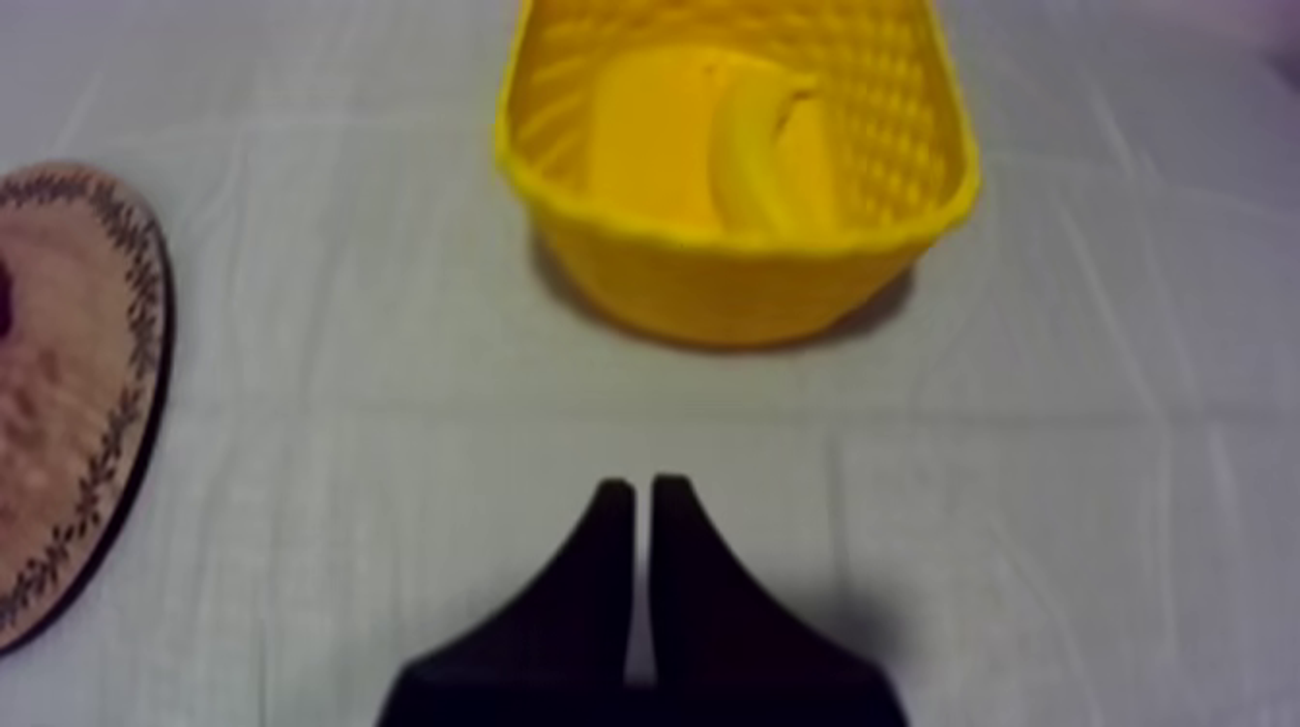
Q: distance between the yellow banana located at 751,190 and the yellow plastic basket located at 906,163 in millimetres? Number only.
78

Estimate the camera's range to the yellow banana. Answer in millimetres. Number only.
355

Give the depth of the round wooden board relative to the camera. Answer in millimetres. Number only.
305

